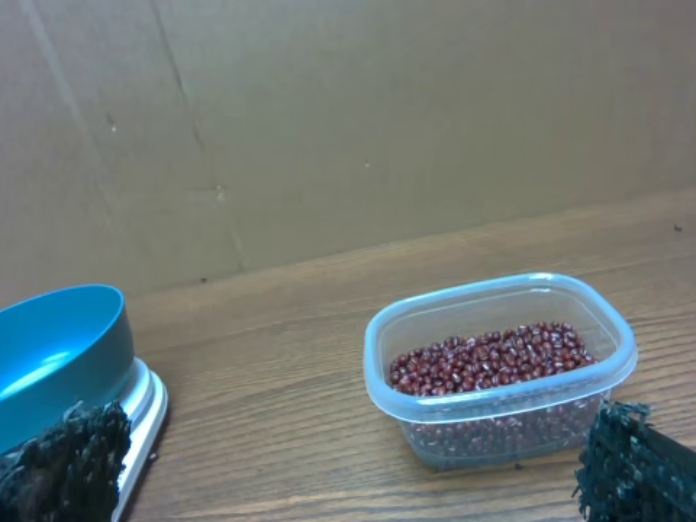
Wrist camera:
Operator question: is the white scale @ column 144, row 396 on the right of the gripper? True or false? False
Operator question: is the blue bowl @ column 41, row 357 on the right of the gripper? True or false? False
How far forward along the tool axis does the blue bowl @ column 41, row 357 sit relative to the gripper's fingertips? 27.2 cm in the pointing direction.
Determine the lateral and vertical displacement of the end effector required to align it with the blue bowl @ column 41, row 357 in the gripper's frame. Shift 29.1 cm left and 18.4 cm down.
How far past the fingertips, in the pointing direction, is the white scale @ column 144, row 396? Roughly 22.3 cm ahead of the tips.
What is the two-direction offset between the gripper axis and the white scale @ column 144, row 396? Go 17.6 cm left and 18.5 cm down.
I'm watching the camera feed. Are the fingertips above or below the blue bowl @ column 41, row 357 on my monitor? The fingertips appear below the blue bowl @ column 41, row 357 in the picture.
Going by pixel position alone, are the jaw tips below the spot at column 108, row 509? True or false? False.
